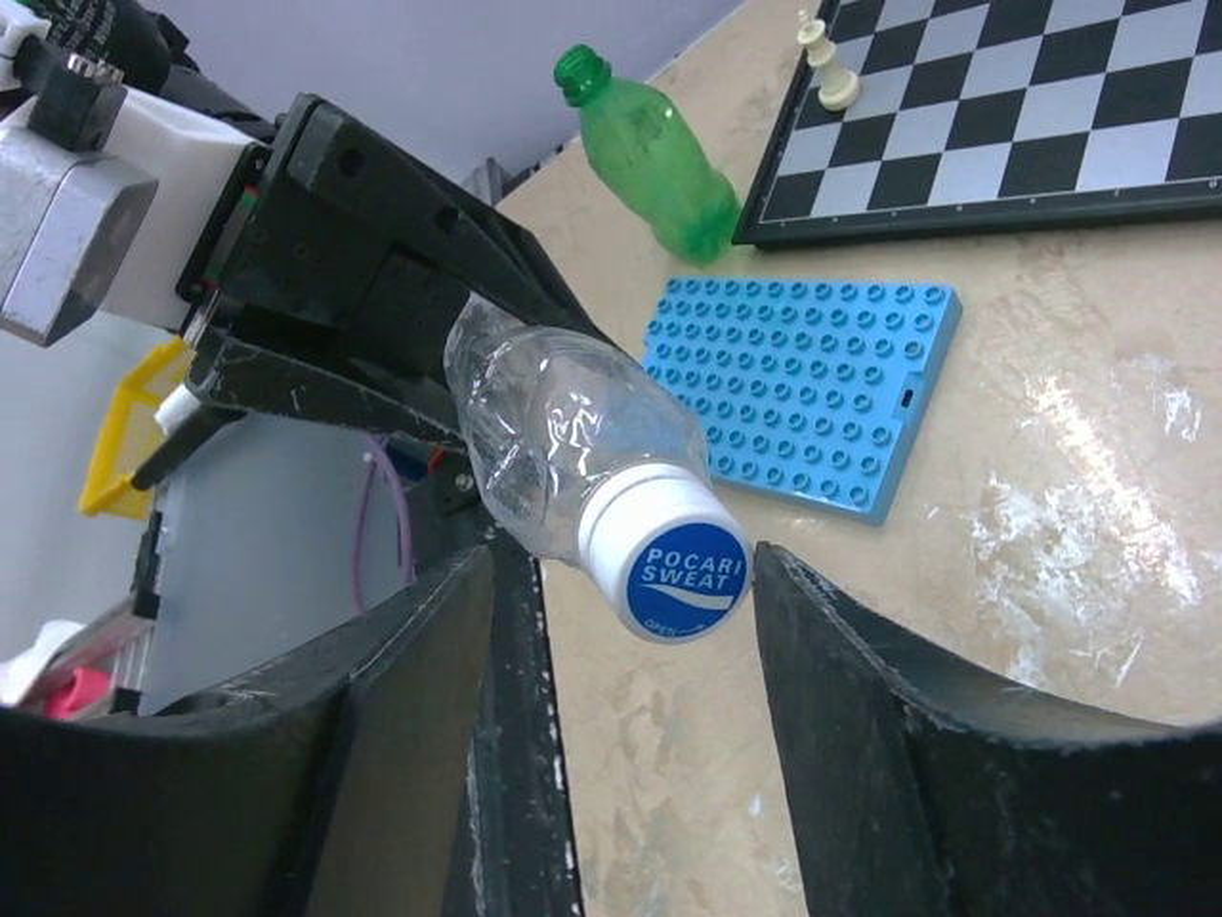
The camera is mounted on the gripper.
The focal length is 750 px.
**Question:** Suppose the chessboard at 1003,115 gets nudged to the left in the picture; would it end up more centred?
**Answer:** Yes

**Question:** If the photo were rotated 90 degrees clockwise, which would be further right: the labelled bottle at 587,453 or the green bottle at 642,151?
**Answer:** The green bottle

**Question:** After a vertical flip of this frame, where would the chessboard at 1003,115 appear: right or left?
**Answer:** Right

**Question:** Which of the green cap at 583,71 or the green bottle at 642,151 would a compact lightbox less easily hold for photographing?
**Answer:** The green bottle

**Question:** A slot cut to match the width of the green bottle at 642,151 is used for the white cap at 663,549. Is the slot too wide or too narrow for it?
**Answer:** Too wide

